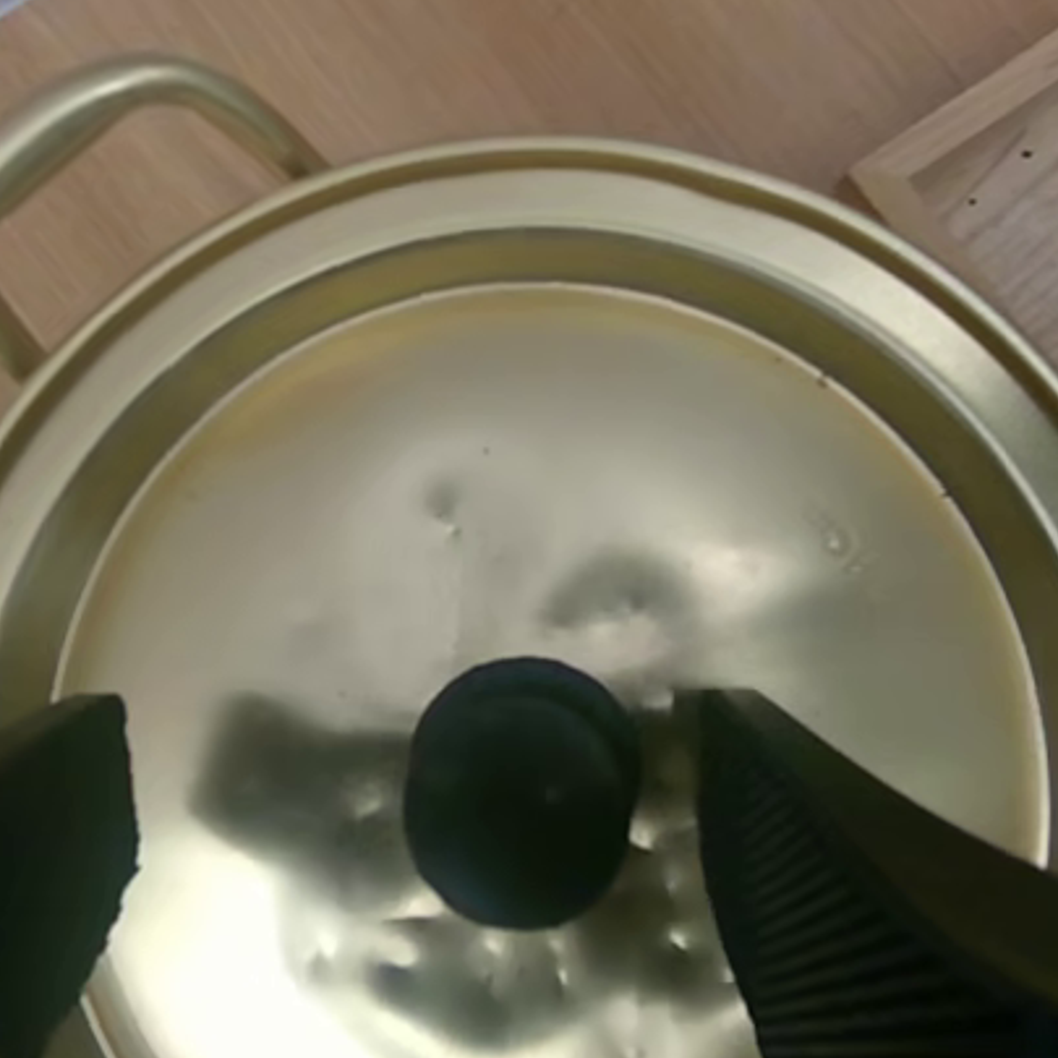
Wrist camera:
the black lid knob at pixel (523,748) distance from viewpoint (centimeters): 10.3
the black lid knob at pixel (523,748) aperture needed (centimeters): 2.3
